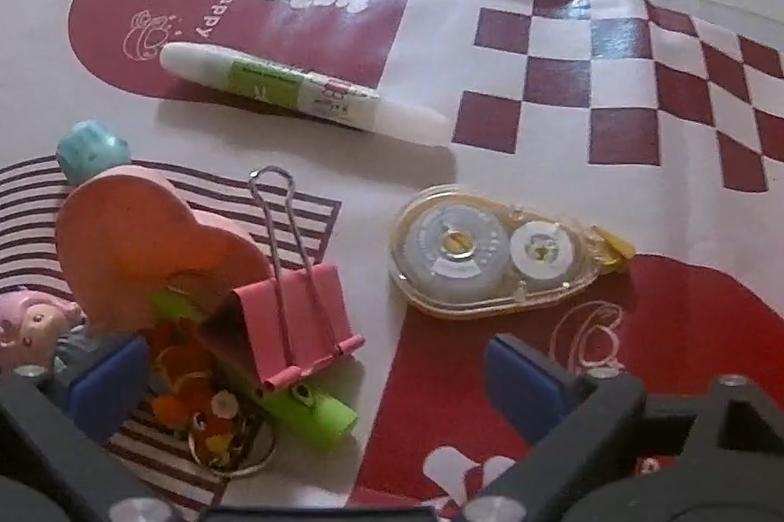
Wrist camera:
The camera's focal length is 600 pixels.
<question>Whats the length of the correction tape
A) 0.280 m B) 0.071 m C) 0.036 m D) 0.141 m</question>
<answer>B</answer>
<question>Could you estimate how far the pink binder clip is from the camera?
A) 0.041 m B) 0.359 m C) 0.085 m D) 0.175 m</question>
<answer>D</answer>
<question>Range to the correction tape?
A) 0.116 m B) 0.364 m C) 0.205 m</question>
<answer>C</answer>
